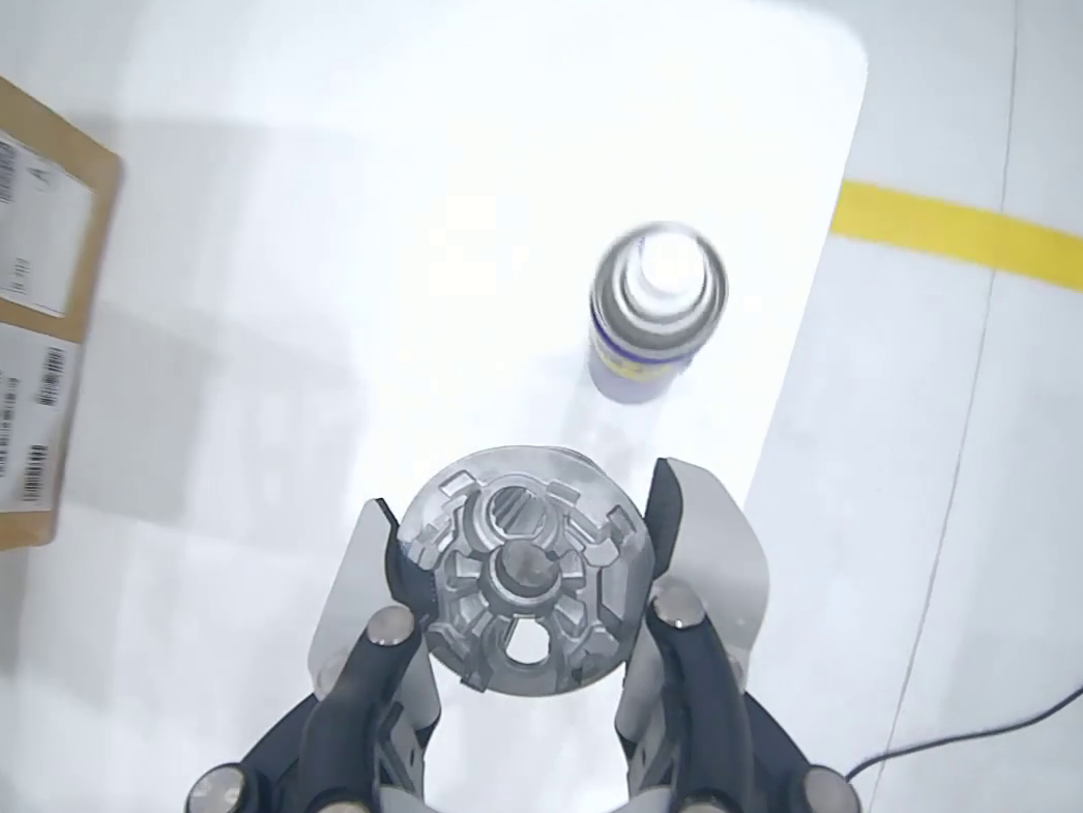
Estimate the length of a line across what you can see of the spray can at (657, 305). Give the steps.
Real size ≈ 4.3 cm
Edge pixels: (603, 257), (703, 346)
Apparent size = √((703 − 603)² + (346 − 257)²) = 134 px
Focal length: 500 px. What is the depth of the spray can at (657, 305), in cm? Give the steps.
Distance from the camera = focal length × real size ÷ apparent size = 500 × 4.3 ÷ 134 = 16.0 cm
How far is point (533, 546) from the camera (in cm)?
10.2
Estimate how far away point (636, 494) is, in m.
0.25
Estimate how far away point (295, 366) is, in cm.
26.8
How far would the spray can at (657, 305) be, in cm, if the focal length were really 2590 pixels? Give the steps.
Distance from the camera = focal length × real size ÷ apparent size = 2590 × 4.3 ÷ 134 = 83.1 cm
